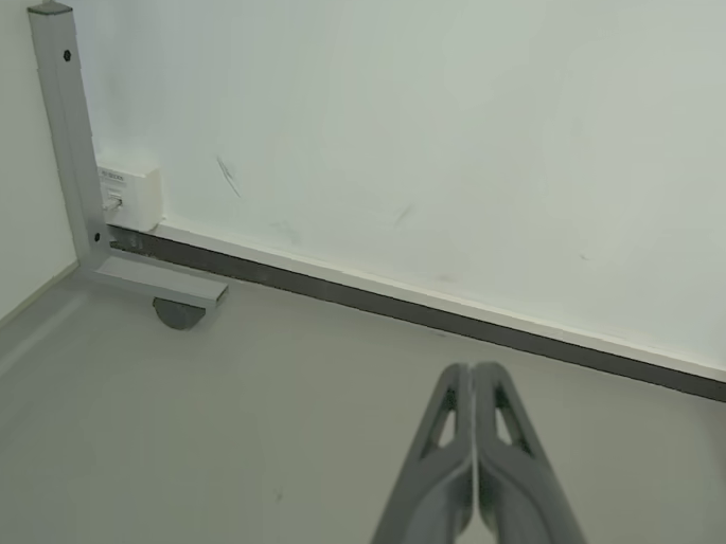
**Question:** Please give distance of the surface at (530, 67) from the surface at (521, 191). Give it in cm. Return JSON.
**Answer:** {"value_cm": 16.1}

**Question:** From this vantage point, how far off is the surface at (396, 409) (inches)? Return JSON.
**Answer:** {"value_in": 28.0}

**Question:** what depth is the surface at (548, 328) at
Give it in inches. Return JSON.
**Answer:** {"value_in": 31.9}

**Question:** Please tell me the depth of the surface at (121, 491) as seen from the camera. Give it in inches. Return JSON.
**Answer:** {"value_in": 22.5}

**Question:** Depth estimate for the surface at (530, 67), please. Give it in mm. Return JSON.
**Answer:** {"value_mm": 647}

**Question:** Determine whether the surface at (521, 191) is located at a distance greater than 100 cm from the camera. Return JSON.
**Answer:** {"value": false}

